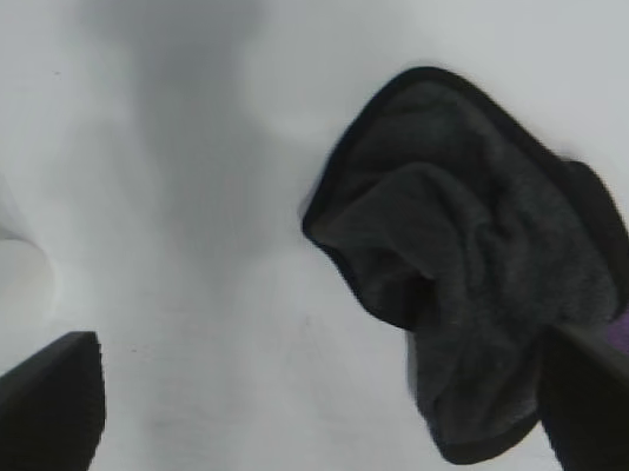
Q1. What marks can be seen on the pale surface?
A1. a few tiny dark specks

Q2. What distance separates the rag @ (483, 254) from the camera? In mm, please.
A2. It's 277 millimetres away.

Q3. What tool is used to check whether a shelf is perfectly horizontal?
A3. a spirit level

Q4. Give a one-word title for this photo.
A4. Cloth

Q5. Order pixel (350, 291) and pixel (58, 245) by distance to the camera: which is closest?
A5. Pixel (350, 291) is the nearer one.

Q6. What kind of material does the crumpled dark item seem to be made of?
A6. soft fabric

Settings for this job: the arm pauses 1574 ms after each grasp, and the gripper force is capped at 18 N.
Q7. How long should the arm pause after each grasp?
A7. The arm should pause for 1574 ms after each grasp.

